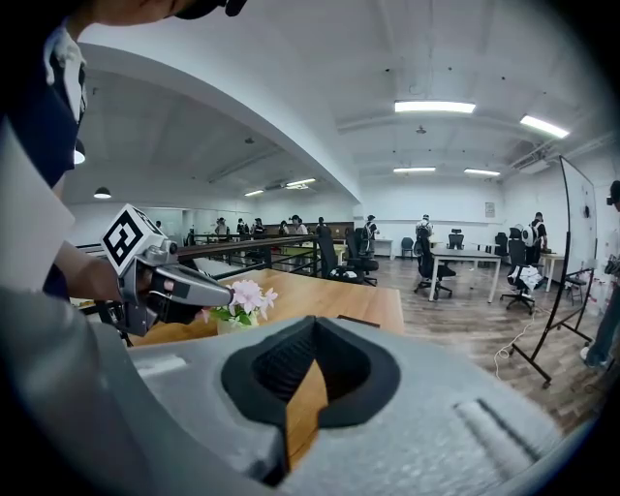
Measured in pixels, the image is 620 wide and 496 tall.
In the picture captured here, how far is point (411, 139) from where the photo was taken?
2844 mm

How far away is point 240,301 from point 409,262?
543.5 cm

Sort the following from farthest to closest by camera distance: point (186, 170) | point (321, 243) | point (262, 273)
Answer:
point (186, 170)
point (321, 243)
point (262, 273)

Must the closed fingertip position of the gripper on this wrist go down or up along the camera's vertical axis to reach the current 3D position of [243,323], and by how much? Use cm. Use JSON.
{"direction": "down", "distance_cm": 13.6}

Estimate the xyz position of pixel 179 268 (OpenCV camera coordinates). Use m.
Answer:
(-0.197, 0.035, 0.169)

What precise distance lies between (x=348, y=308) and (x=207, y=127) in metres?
4.099

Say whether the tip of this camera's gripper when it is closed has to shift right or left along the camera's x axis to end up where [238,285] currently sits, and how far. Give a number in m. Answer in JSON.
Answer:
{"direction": "left", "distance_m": 0.196}

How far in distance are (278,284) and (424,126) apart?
13.799 ft

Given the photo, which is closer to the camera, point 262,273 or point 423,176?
point 262,273

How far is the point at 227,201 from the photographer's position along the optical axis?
5.635m

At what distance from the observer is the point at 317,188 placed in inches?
233.80

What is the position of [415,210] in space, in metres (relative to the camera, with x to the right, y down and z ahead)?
(3.668, -1.237, 4.631)

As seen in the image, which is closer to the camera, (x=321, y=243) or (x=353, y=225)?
(x=321, y=243)

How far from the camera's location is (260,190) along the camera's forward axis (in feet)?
19.568

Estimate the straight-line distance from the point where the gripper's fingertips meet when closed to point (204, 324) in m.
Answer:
0.544

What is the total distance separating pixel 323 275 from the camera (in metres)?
2.065

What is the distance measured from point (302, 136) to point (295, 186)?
12.832ft

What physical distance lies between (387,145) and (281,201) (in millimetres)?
4633

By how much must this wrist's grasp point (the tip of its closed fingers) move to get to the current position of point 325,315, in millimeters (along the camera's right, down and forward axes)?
(50, 221, 428)

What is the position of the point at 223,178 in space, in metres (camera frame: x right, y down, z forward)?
(-3.651, -2.664, 5.059)

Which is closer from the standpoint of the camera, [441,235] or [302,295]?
[302,295]

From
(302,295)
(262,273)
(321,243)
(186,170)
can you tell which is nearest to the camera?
(302,295)

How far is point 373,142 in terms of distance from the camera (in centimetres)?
329.6

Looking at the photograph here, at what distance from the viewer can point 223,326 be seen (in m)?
0.342

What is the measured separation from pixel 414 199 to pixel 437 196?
2.844 ft

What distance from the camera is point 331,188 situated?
5.757 metres

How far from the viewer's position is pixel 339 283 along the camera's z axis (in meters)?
0.896
